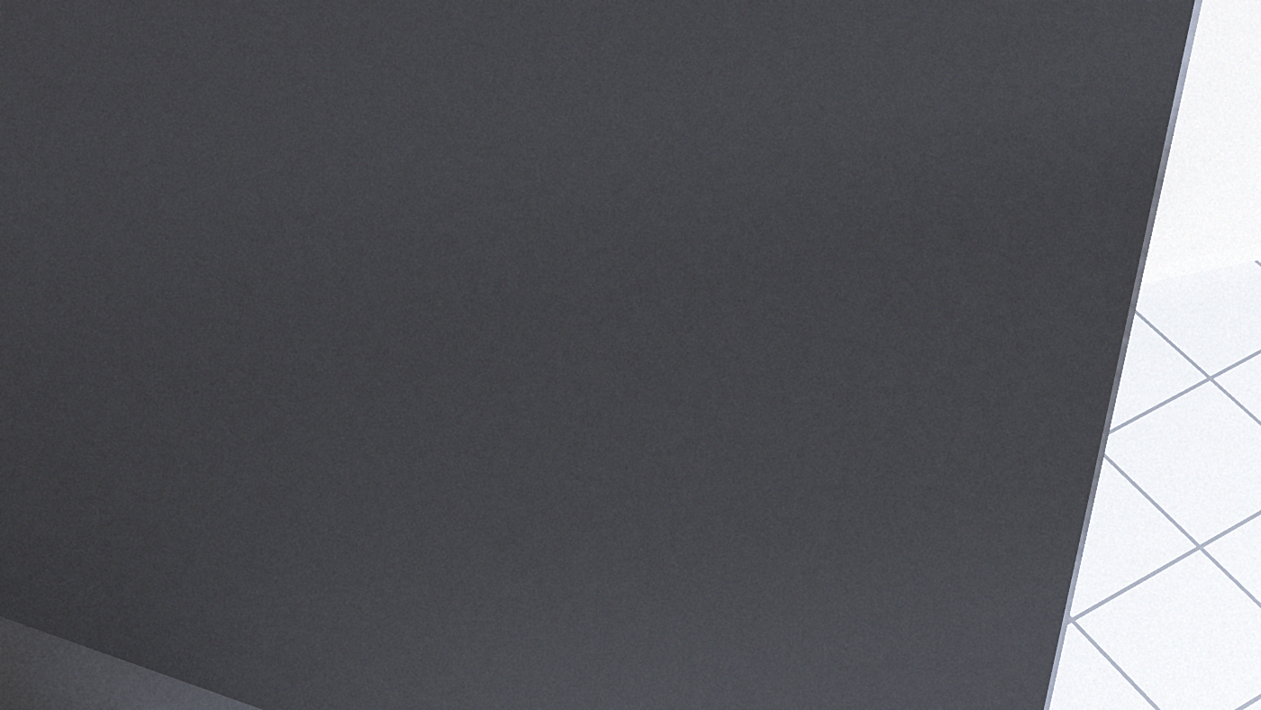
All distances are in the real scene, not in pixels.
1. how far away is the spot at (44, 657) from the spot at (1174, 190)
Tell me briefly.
roughly 330 mm
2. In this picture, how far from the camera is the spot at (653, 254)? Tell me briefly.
292 mm from the camera.
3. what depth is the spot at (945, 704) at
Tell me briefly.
The camera is 334 mm from the spot at (945, 704).
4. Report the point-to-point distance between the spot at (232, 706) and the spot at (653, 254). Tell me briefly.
roughly 262 mm
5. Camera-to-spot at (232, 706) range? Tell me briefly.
Maybe 519 mm.
